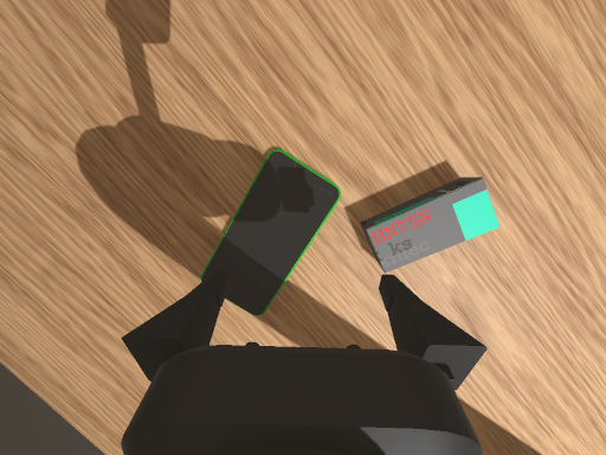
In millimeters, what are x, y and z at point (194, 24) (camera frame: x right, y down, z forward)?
(-93, -174, 198)

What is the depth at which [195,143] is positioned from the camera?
0.22 metres

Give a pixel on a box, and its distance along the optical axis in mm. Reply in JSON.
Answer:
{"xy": [431, 223], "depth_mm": 188}

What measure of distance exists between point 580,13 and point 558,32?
0.02m

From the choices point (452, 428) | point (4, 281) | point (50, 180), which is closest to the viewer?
point (452, 428)

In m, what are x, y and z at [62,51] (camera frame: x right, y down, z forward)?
(-0.219, -0.160, 0.211)

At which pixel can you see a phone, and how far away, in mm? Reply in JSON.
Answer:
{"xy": [272, 230], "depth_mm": 223}

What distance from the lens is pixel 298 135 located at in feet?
0.69

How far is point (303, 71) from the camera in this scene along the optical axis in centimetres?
19.9

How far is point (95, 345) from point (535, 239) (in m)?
0.49

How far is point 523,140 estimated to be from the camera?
0.20 m

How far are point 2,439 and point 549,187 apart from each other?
2518 millimetres

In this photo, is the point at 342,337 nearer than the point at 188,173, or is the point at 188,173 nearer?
the point at 188,173

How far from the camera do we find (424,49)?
189 mm

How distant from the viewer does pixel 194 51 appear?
0.664 feet

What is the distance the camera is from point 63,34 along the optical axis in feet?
0.68

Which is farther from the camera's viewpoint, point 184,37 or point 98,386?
point 98,386

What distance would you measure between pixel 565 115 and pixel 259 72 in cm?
25.9

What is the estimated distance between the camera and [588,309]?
0.22m
